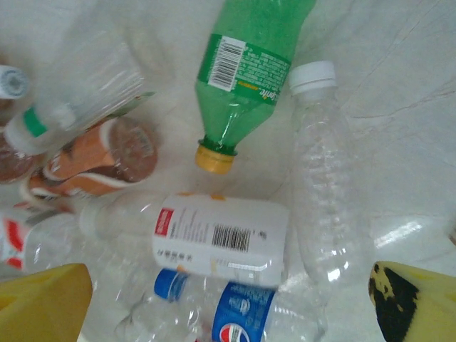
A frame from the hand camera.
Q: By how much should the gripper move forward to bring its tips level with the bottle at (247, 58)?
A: 12.0 cm
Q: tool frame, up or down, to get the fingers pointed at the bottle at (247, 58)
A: Up
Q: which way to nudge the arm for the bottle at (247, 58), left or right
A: Right
